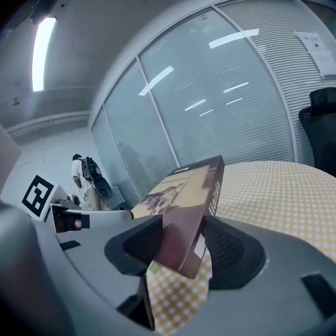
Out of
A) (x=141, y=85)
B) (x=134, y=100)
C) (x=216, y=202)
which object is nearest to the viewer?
(x=216, y=202)

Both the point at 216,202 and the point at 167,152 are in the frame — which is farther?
the point at 167,152

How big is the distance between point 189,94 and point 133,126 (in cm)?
84.0

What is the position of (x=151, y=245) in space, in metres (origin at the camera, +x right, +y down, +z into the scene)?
(-0.017, 0.068, 0.075)

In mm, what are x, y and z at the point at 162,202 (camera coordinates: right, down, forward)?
(-9, 52, 146)

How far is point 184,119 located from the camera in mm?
854

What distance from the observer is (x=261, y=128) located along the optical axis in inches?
20.31

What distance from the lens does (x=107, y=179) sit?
237.0cm

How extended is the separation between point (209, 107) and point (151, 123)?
637mm

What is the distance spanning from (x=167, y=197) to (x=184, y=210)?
4.2cm

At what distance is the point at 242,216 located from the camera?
22.4 cm

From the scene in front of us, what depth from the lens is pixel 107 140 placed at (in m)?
1.79

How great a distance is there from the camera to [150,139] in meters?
1.16

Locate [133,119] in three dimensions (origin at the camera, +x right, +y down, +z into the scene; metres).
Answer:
(-0.471, -0.632, 1.215)

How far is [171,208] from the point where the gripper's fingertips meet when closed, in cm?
2.0

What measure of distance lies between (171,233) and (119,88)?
1.81 metres

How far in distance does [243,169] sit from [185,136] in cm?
59.3

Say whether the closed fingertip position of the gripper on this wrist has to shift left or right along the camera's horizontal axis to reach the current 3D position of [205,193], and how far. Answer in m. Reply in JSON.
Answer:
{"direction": "right", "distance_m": 0.037}

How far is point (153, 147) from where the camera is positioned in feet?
3.83

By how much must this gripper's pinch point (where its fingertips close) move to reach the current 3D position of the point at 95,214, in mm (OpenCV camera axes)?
(-115, 13, 16)

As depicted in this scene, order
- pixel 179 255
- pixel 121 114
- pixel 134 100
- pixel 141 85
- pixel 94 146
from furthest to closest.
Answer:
pixel 94 146 → pixel 121 114 → pixel 134 100 → pixel 141 85 → pixel 179 255

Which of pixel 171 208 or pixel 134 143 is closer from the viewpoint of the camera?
pixel 171 208

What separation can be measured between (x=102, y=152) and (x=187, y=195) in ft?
8.27

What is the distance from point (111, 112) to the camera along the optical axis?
1.46 m

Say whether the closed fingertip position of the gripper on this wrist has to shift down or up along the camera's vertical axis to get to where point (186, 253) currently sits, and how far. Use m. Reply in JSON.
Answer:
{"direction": "down", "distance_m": 0.022}

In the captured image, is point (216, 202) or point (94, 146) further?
point (94, 146)

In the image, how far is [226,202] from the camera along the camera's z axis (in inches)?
12.67
